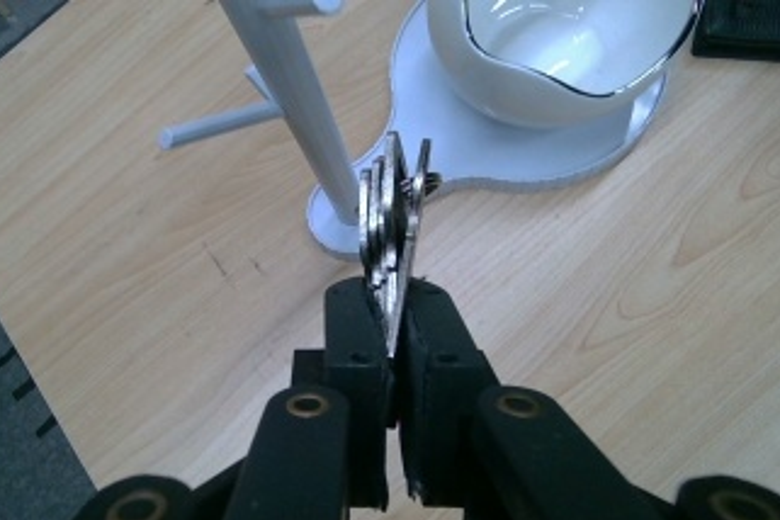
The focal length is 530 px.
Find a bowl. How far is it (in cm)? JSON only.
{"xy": [591, 66], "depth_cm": 31.7}
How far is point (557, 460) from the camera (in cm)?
6.2
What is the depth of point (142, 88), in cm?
40.2
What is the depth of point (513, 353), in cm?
30.2
